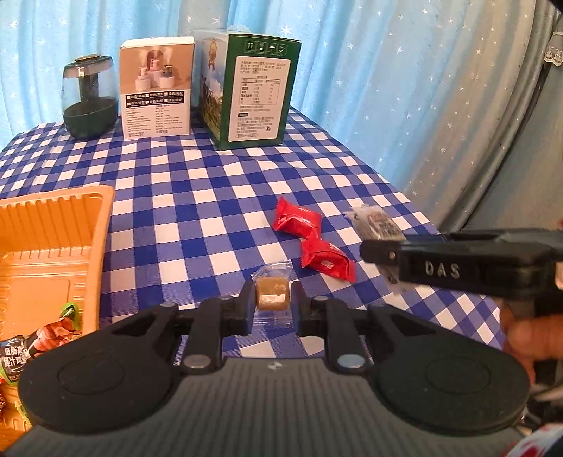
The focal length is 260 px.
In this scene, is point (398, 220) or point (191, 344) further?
point (398, 220)

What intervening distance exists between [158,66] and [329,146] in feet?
1.201

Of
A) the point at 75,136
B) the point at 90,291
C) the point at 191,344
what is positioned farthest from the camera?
the point at 75,136

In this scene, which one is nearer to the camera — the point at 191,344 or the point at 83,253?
the point at 191,344

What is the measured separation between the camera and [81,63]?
0.322m

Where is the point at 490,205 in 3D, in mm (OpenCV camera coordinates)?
(978, -75, 893)

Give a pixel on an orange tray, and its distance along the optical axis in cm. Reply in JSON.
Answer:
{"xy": [53, 253], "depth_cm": 22.4}

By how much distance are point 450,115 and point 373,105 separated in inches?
16.02

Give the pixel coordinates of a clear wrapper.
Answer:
[272, 294]

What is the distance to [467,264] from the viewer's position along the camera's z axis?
3.77 inches

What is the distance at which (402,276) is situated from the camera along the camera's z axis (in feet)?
0.449

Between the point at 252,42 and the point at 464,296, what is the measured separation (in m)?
0.478

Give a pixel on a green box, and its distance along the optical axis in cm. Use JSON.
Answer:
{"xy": [252, 91], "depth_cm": 38.5}

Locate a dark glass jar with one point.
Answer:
(90, 97)

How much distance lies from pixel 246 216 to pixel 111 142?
0.314m

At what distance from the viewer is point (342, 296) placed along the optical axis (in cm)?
26.8

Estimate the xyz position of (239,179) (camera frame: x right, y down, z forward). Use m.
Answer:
(-0.052, -0.064, 0.382)

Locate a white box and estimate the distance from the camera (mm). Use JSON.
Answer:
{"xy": [157, 88], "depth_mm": 384}

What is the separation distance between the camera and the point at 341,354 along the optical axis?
6.2cm

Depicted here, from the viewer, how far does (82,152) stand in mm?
375

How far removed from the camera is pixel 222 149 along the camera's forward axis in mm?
438

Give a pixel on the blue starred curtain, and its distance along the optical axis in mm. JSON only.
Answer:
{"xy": [387, 88], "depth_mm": 708}

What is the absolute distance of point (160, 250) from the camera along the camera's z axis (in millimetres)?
268
